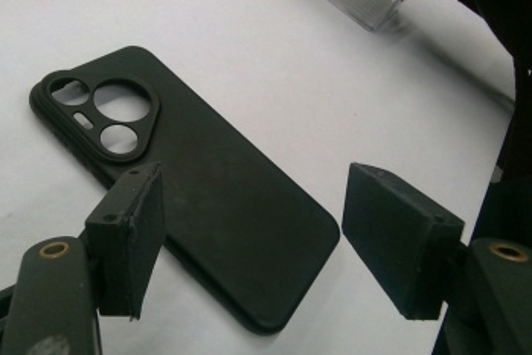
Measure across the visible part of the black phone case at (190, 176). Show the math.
Real size: about 16.2 cm
Opposite edges: (78, 68), (307, 289)
Size in the image = sqrt((307 - 78)^2 + (289 - 68)^2) = 318 px
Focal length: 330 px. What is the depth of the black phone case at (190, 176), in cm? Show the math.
Depth = focal length * real size / size in the image = 330 * 16.2 / 318 = 16.8 cm
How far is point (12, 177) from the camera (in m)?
0.146
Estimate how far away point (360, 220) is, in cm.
9.9
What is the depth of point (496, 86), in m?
0.353
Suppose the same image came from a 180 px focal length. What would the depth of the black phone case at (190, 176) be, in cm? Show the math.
Depth = focal length * real size / size in the image = 180 * 16.2 / 318 = 9.2 cm
